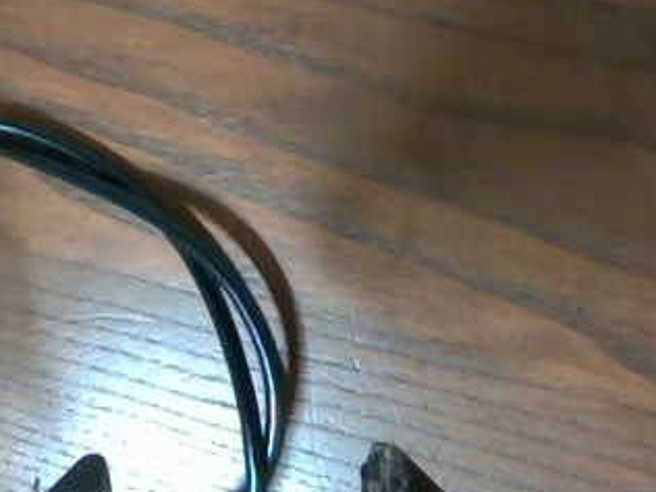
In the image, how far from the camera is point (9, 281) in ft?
0.529

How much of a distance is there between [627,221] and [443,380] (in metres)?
0.051

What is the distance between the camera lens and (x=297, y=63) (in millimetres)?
152

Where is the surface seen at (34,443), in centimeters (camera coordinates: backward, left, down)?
(-16.5, 7.7, 5.2)

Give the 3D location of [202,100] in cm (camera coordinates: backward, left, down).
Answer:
(-15.4, 2.9, -3.3)

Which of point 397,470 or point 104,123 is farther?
point 104,123

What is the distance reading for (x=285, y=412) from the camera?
16.0 centimetres

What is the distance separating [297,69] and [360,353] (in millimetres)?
66

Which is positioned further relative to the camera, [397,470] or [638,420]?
[638,420]

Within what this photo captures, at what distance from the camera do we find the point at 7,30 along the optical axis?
0.510 feet

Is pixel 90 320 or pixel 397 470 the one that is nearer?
pixel 397 470

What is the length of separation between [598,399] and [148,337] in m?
0.103

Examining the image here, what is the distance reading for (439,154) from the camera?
0.501 ft

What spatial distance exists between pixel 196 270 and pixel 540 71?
0.085 m

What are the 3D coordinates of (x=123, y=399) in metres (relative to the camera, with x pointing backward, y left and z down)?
(-0.162, 0.051, 0.039)

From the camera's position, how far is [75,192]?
0.518 ft

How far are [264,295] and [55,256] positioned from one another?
0.054m

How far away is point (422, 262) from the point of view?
15.5 centimetres

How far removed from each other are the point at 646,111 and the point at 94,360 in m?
0.135

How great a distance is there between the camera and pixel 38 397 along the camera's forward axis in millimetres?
164

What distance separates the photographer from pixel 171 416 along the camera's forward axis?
0.531ft
